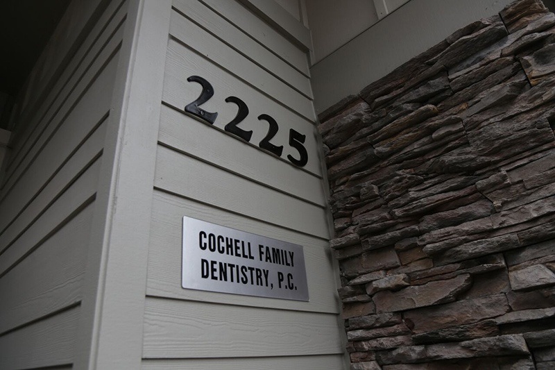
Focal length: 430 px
**Which of the house number 2225 at <239, 117> and the brushed metal sign plate at <241, 262> is the camera farther from?
a) the brushed metal sign plate
b) the house number 2225**
b)

**Has the point at <553, 62> got more than 43 centimeters of space between it and the camera?
a) No
b) Yes**
b)

**From the point at <551, 70>, how far is the house number 2225 at <239, 117>?
a) 81.4 centimeters
b) 163.9 centimeters**
a)

**Given 170 centimeters, is the point at <501, 257> nearer the camera than that?
a) Yes
b) No**
a)

**How far do you reckon the brushed metal sign plate at <241, 262> is from the point at <542, 55>?
a) 159.5 centimeters
b) 53.0 centimeters
c) 276.8 centimeters
d) 91.9 centimeters**
d)

**Estimate the camera's range to the point at <542, 55>.
a) 567.1 centimeters
b) 109.3 centimeters
c) 189.2 centimeters
d) 327.6 centimeters**
b)

